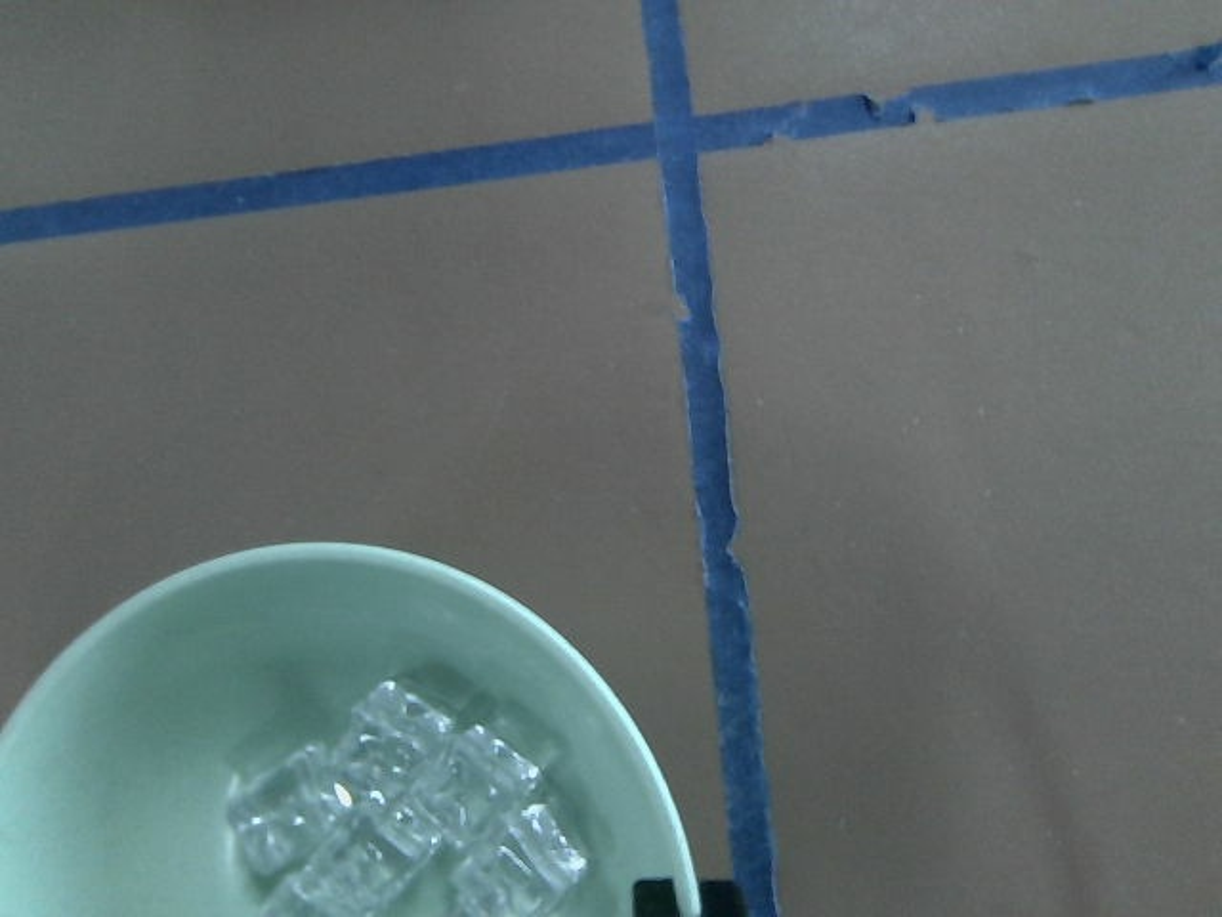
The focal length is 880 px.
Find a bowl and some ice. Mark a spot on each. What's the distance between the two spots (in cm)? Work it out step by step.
Bowl: pixel (239, 660), depth ≈ 18.7 cm
Ice: pixel (281, 812), depth ≈ 19.7 cm
Gap across the image ≈ 3.7 cm
Depth gap = 19.7 - 18.7 = 1.0 cm
Total distance = sqrt(gap across the image^2 + depth gap^2) = sqrt(3.7^2 + 1.0^2) = 3.8 cm
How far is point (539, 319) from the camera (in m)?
0.220
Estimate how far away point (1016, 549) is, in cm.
20.2
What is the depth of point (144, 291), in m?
0.231
